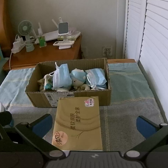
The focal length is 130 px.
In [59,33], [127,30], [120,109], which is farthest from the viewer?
[127,30]

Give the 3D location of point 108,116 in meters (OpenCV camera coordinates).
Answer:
(0.063, 0.082, 0.319)

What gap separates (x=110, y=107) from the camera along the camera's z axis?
1.116ft

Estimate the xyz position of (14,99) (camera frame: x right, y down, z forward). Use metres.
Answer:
(-0.240, 0.052, 0.405)

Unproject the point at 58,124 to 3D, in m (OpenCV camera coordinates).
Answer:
(-0.052, 0.081, 0.252)

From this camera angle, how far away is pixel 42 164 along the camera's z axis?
48 mm

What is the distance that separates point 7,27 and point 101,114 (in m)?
0.91

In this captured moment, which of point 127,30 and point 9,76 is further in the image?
point 127,30

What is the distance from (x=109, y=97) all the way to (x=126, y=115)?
0.211ft

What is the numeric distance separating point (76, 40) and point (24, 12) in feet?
1.65

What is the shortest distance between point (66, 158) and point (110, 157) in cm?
2.0

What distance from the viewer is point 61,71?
0.36 m

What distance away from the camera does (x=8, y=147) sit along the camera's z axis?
2.21 inches

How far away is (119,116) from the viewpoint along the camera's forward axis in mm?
314

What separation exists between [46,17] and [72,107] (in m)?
0.87

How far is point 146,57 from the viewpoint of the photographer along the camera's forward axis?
1.466ft

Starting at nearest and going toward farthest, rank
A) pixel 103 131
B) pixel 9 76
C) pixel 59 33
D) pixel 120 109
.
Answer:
pixel 103 131 → pixel 120 109 → pixel 9 76 → pixel 59 33

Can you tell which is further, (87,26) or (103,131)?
(87,26)

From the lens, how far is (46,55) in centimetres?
73.0

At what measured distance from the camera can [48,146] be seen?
2.49 inches

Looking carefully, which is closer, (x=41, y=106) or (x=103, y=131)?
(x=103, y=131)

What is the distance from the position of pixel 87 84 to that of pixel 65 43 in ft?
1.63

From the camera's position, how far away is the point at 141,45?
485 millimetres
